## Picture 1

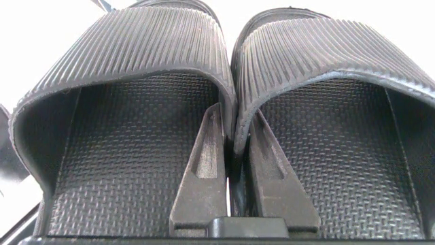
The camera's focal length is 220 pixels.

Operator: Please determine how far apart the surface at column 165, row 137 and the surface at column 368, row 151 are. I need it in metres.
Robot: 0.125
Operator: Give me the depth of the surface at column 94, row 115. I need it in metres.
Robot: 0.140
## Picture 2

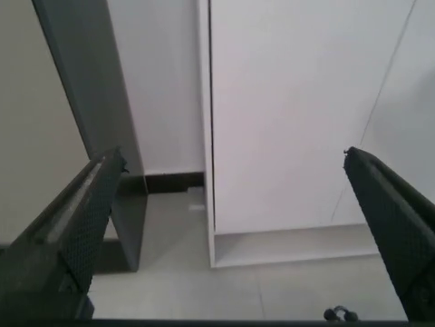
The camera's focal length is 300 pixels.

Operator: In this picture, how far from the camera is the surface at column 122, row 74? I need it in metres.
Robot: 0.490
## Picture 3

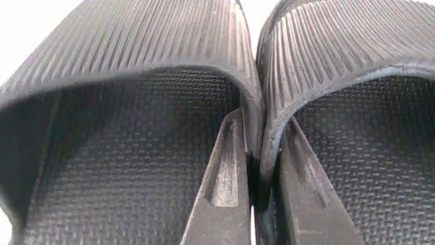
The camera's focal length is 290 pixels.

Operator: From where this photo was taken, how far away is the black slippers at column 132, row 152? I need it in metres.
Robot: 0.120
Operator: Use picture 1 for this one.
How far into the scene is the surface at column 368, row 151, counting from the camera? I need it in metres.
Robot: 0.135
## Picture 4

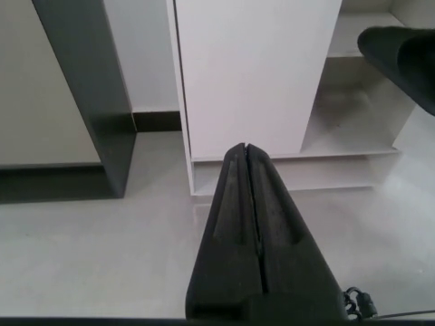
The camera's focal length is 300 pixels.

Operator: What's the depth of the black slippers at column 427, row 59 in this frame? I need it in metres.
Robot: 0.282
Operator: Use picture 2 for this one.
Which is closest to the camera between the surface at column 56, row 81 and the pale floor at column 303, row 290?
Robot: surface at column 56, row 81
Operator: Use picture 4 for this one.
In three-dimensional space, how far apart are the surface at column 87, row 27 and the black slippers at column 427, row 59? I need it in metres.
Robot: 0.427
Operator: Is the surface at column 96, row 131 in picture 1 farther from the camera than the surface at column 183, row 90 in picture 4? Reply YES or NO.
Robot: NO
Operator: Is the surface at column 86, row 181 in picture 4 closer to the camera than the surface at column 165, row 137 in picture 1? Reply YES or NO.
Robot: NO
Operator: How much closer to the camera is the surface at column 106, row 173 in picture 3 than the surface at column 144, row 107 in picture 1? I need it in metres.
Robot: 0.028
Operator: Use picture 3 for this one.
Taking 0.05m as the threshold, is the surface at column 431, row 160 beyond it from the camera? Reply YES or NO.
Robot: YES
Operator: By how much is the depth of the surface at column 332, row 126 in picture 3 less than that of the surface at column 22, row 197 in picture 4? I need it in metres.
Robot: 0.423
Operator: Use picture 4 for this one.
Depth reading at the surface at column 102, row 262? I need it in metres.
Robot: 0.481
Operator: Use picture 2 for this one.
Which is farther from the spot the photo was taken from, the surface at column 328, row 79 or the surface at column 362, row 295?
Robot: surface at column 362, row 295
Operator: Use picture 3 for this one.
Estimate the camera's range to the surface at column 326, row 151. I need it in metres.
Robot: 0.114
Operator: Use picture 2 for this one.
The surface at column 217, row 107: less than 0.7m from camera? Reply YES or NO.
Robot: YES
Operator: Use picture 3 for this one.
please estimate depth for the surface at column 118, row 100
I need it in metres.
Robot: 0.128
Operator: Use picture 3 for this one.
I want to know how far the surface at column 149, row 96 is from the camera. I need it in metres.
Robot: 0.128
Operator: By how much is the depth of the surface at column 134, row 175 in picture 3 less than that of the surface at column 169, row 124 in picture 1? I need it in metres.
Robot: 0.026
